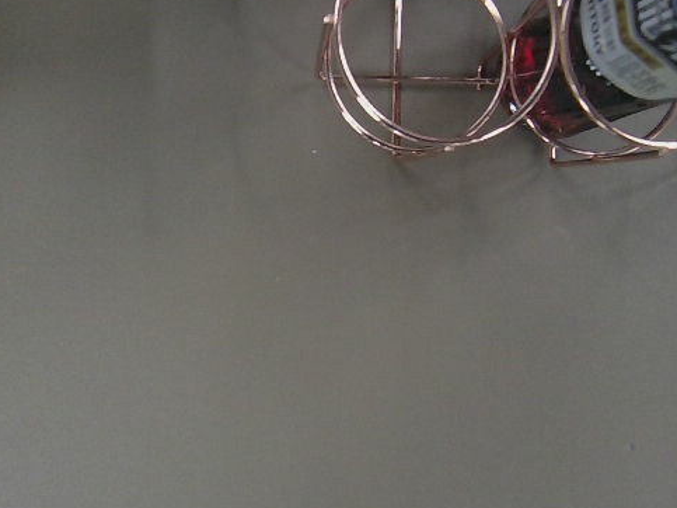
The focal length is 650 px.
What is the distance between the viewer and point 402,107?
36.7cm

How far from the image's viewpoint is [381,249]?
37.2 cm

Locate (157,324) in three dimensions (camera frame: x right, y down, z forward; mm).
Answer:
(-102, 40, 365)

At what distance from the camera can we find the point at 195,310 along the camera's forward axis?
0.366m

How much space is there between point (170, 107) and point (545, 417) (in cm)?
28.0

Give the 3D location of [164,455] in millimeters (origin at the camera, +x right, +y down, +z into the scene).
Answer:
(-100, 116, 372)

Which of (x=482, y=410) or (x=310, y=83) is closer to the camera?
(x=310, y=83)

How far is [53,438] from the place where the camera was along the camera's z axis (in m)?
0.366

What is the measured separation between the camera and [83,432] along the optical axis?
0.367 m

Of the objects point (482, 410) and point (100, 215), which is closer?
point (100, 215)

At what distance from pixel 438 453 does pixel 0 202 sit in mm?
286

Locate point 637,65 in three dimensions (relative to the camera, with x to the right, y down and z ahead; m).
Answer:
(0.112, -0.070, 0.248)

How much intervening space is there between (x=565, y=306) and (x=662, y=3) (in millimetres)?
199

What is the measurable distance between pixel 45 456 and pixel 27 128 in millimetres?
185

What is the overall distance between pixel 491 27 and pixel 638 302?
18.1 cm

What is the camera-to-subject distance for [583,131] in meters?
0.341

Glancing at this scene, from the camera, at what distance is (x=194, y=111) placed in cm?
35.7

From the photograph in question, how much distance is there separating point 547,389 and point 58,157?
30.8cm

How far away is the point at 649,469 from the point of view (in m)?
0.398

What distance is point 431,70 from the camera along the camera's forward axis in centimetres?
36.7
